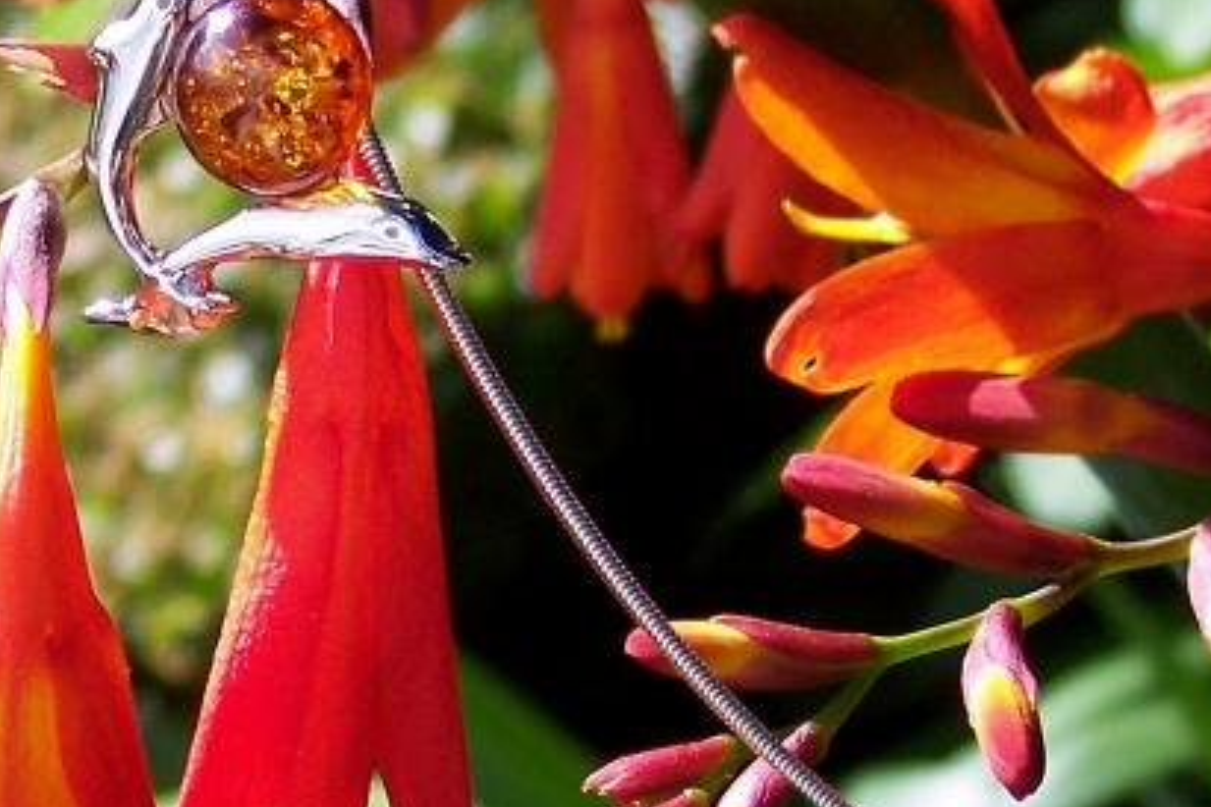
> What depth would a depth sensor at the camera report for the orange-tipped bud at pixel (1082, 422) (meters)? Tell me briefly.
0.164 m.
> What depth would a depth sensor at the camera report for the amber gemstone (meters)? Tell me briefly.
0.157 m.
> What depth would a depth sensor at the camera report for the polished silver setting (meters)? Tell me briefly.
0.157 m.
